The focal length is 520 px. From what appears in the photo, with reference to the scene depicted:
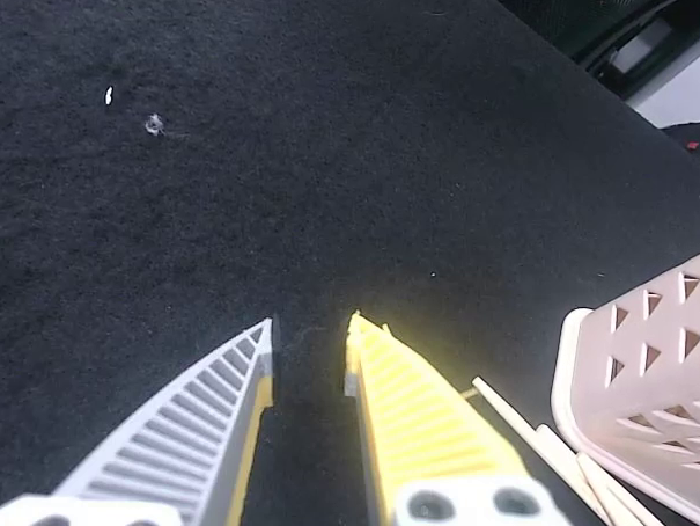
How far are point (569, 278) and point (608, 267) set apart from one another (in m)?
0.031

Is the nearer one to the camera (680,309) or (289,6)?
(680,309)

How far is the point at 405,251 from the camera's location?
0.747 feet

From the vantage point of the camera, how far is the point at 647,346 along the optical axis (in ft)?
0.652

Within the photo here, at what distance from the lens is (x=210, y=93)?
0.221 meters

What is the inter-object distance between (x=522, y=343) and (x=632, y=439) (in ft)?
0.175

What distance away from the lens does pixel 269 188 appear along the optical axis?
0.213 metres

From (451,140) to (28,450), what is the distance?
222 mm

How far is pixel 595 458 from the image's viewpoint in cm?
21.6

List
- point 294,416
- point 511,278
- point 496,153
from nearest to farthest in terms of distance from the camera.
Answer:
point 294,416, point 511,278, point 496,153

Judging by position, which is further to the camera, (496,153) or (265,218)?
(496,153)

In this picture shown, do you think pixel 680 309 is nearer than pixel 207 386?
No

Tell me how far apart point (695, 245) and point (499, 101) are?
14.7 cm

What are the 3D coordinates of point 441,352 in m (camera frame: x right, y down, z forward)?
(0.037, 0.036, 0.212)

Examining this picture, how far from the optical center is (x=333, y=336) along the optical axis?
7.72 inches

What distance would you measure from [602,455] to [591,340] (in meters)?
0.047

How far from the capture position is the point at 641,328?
207 millimetres

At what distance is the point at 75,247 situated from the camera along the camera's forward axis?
0.171m

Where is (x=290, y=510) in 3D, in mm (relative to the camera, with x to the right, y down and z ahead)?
(-18, 76, 164)

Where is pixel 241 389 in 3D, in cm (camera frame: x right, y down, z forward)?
(-2.3, 2.7, 11.2)

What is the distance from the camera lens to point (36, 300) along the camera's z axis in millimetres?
160

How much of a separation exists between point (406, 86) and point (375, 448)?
22.1cm

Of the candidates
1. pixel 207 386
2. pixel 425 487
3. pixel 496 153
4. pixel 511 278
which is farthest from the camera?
pixel 496 153
